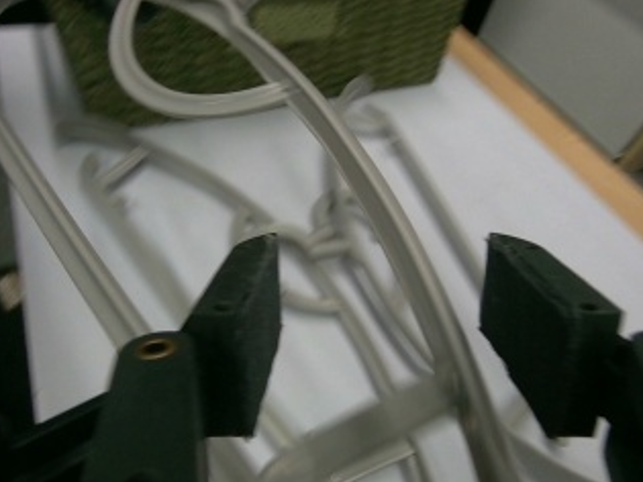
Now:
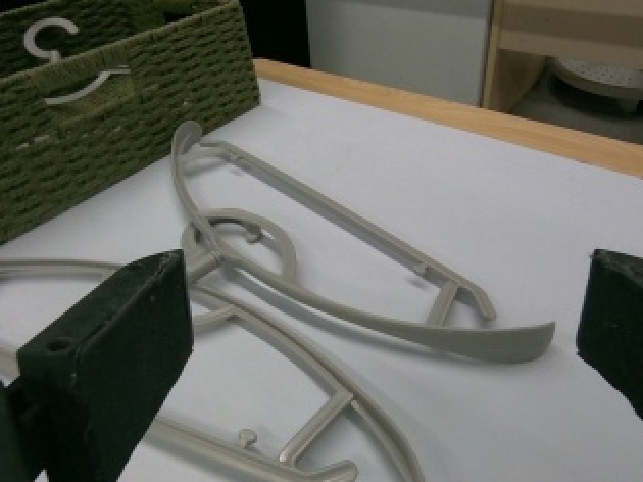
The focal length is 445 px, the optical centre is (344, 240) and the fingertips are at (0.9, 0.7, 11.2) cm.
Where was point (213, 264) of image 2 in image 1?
[337, 251]
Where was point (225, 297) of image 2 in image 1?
[336, 289]
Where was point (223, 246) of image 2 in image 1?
[350, 233]
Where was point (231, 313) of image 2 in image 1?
[336, 309]
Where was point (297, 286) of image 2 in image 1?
[402, 314]
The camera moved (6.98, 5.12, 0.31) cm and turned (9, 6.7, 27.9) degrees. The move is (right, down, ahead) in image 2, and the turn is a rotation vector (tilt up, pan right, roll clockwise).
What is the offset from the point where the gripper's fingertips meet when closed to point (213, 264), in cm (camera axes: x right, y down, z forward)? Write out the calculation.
In image 1: (337, 251)
Lens distortion: small
Corrected for the turn = (337, 251) rotated by (-9, -6.7, -27.9) degrees = (309, 334)
Parallax in x = 309 - 213 = 96 px
Pixels from centre = 309 - 344 = -35 px
Depth = (focal length * move right - pixels from centre * move ahead) / parallax = (445 * 6.98 - (-35) * 0.31) / 96 = (3106.1 - (-10.85)) / 96 = 3116.95 / 96 = 32.5 cm
Right of the camera = (x - centre x) * depth / focal length = (213 - 344) * 32.5 / 445 = -9.6 cm
Down from the camera = (y - centre y) * depth / focal length = (264 - 240) * 32.5 / 445 = 1.8 cm
From the fingertips = (right, down, depth) - fingertips = (-9.6, 1.8, 32.5) - (0.9, 0.7, 11.2) = (-10.5, 1.1, 21.3) cm
Would closing now pinch that exact spot? no
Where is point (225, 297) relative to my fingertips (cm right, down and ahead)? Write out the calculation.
In image 1: (336, 289)
Lens distortion: small
Corrected for the turn = (336, 289) rotated by (-9, -6.7, -27.9) degrees = (327, 370)
Parallax in x = 327 - 225 = 102 px
Pixels from centre = 327 - 344 = -17 px
Depth = (focal length * move right - pixels from centre * move ahead) / parallax = (445 * 6.98 - (-17) * 0.31) / 102 = (3106.1 - (-5.27)) / 102 = 3111.37 / 102 = 30.5 cm
Right of the camera = (x - centre x) * depth / focal length = (225 - 344) * 30.5 / 445 = -8.2 cm
Down from the camera = (y - centre y) * depth / focal length = (297 - 240) * 30.5 / 445 = 3.9 cm
From the fingertips = (right, down, depth) - fingertips = (-8.2, 3.9, 30.5) - (0.9, 0.7, 11.2) = (-9.1, 3.2, 19.3) cm
Would closing now pinch that exact spot? no
